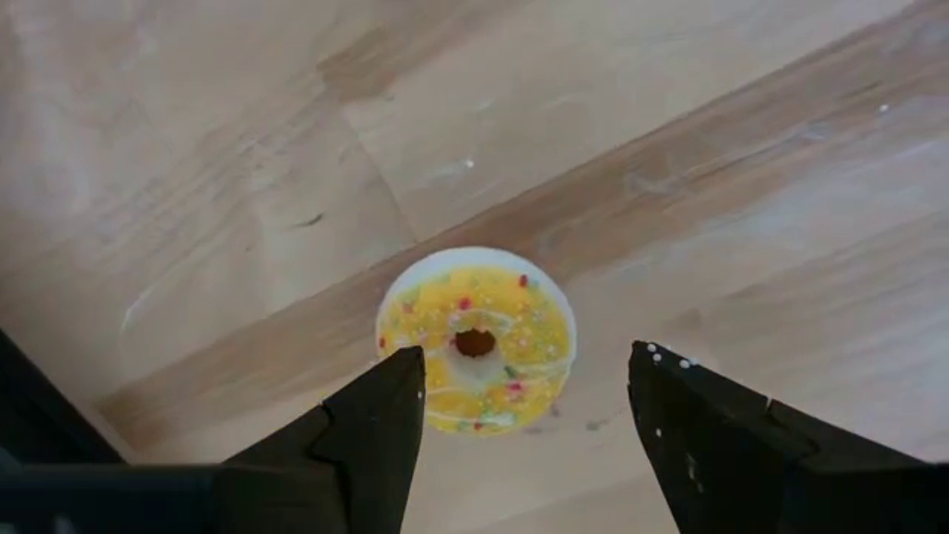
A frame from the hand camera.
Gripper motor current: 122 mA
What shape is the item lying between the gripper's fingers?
It is round with a hole in the middle, like a ring.
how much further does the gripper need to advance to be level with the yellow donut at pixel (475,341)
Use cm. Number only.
1.0
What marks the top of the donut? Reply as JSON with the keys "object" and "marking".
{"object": "donut", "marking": "colourful sprinkles and pale drizzled lines"}
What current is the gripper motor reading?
The gripper motor current reads 122 mA.
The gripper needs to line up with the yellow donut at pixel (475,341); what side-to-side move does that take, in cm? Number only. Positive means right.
-1.1
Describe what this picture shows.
A black two-fingered gripper is open above a yellow-topped donut lying on a light wooden surface.
